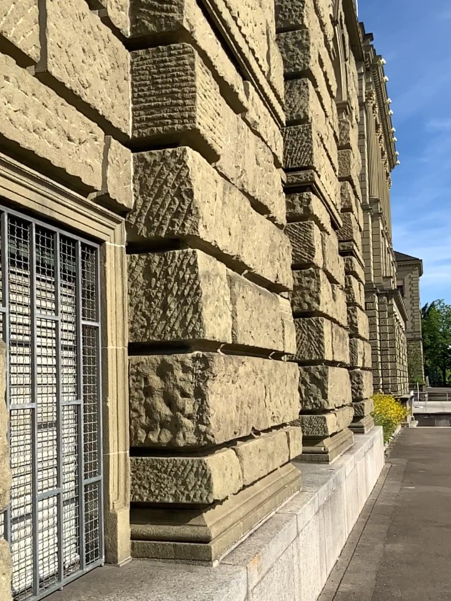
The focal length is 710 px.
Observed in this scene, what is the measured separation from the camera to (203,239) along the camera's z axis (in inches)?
143

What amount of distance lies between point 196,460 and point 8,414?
3.12ft

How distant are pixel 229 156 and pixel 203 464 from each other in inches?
73.3

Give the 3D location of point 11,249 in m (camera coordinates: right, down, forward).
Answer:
(-0.85, -0.20, 2.77)

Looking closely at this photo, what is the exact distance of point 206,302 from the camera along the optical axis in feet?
11.6

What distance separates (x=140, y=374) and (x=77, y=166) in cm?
101

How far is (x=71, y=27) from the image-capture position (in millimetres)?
2997

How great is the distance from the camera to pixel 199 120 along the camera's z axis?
3.75 meters

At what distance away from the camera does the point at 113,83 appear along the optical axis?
338 cm

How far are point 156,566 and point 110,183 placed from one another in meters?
1.77

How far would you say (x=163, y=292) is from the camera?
136 inches

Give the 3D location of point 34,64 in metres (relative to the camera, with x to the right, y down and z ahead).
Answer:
(-0.67, -0.83, 2.50)

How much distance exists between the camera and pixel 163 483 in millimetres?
3309

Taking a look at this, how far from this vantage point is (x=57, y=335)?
3166mm

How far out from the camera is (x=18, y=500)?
2624mm

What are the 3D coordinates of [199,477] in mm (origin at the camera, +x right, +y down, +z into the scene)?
(-120, 836, 3301)
